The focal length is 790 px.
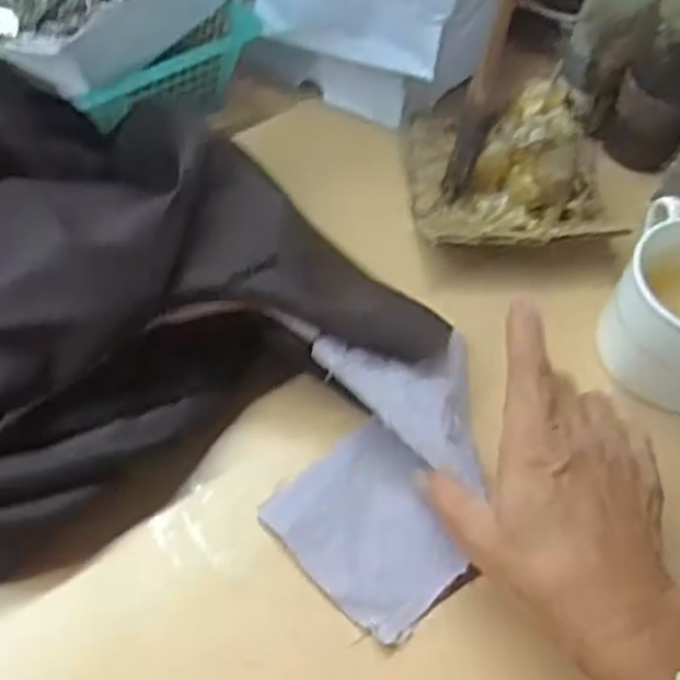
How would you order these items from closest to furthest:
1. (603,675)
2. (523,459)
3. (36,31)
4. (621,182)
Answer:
1. (603,675)
2. (523,459)
3. (36,31)
4. (621,182)

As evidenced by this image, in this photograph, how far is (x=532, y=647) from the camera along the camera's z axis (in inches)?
13.19

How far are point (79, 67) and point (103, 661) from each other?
0.318 metres

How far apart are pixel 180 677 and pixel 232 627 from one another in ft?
0.110

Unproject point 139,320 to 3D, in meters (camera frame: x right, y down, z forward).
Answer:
(-0.091, -0.008, 0.355)

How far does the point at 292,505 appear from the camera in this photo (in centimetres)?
37.3

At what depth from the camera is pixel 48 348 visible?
1.110 ft

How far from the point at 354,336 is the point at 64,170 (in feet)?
0.515

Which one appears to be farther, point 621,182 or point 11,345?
point 621,182

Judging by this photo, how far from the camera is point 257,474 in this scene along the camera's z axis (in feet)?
1.278

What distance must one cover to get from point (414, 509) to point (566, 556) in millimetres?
95

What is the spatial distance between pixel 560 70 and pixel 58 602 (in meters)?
0.454

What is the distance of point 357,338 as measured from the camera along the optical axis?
0.385m

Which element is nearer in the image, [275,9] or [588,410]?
[588,410]

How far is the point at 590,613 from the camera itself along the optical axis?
290mm

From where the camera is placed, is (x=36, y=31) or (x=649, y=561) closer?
(x=649, y=561)

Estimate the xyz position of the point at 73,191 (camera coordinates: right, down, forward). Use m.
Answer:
(-0.119, -0.064, 0.353)

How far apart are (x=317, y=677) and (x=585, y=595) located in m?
0.129

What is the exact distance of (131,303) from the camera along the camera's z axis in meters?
0.351

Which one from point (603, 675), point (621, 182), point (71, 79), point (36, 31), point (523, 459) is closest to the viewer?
point (603, 675)

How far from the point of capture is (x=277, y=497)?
376mm

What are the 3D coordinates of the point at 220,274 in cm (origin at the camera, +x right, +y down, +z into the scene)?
(-5.6, -2.9, 36.9)

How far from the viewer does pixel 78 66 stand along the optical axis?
0.449 m
